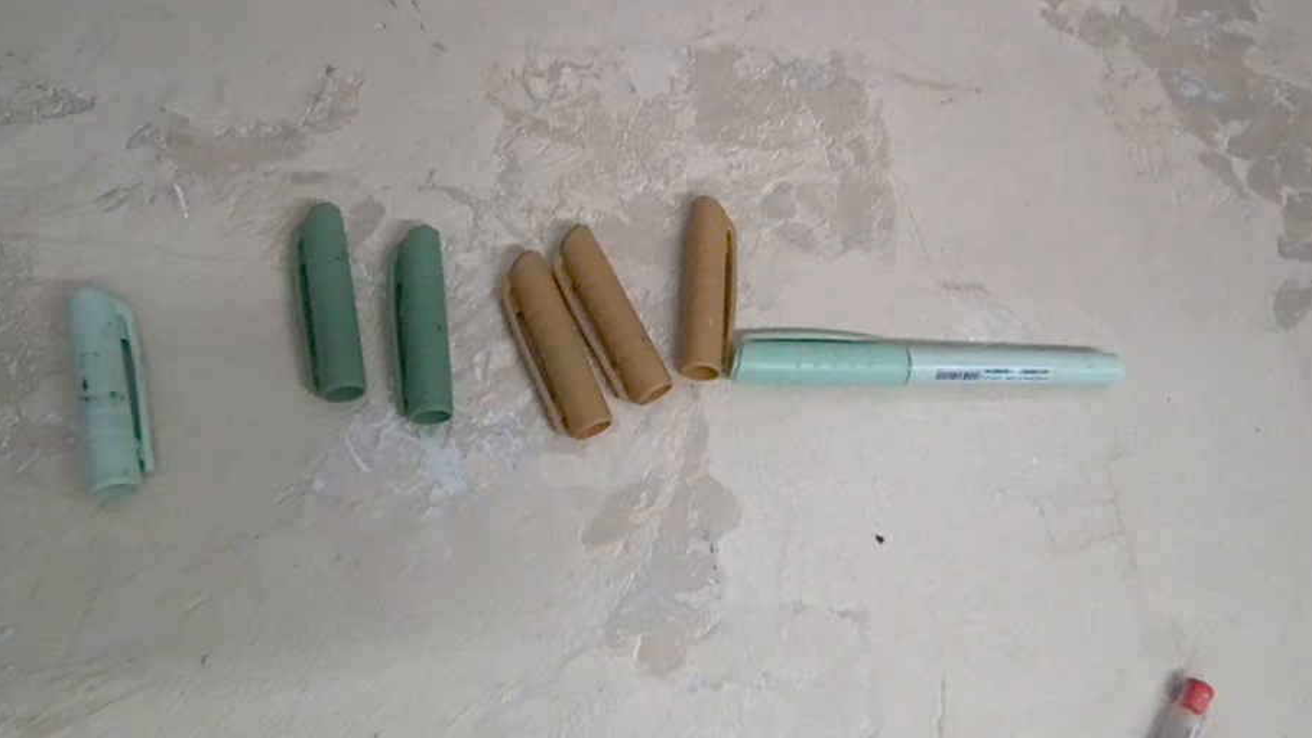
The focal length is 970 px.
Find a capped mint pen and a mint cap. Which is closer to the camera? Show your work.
Capped mint pen: pixel (926, 364), depth ≈ 31.4 cm
Mint cap: pixel (111, 397), depth ≈ 26.9 cm
Depths: 26.9 < 31.4
Answer: mint cap
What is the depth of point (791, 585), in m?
0.294
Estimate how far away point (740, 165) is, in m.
0.341
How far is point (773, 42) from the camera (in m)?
0.362
